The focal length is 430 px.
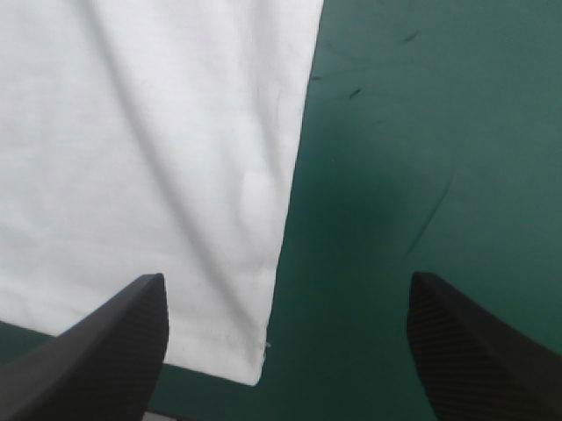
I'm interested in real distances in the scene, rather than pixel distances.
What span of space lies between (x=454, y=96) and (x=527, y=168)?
0.154 feet

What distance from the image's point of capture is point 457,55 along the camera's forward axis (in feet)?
0.63

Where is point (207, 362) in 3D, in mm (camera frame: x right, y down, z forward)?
(-38, 90, 226)

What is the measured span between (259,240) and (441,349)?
0.12 metres

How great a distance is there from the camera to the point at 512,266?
8.09 inches

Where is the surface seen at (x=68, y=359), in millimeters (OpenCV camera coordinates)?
(-38, 30, 78)

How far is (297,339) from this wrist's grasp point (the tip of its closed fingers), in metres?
0.11

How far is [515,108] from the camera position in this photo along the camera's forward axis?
0.19 m

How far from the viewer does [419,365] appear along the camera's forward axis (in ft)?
0.37

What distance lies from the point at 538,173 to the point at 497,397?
151 millimetres

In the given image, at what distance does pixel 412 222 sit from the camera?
0.676ft

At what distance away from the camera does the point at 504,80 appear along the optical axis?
7.54 inches

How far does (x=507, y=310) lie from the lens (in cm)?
20.9

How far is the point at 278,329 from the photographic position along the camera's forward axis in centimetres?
22.1

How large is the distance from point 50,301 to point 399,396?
186 millimetres

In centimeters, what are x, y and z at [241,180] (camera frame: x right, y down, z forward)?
(-1.9, -0.5, 20.9)

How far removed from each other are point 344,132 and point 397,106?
0.086 ft

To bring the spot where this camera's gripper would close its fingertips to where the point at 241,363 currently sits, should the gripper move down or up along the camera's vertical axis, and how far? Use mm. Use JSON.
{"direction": "down", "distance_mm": 57}

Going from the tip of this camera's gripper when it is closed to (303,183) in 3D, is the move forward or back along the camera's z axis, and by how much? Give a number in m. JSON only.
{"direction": "forward", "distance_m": 0.085}

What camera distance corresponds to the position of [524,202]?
0.20 metres

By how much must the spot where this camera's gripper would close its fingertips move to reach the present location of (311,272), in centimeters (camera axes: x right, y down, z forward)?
(1.4, 0.9, 9.2)

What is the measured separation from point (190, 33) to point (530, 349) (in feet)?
0.58
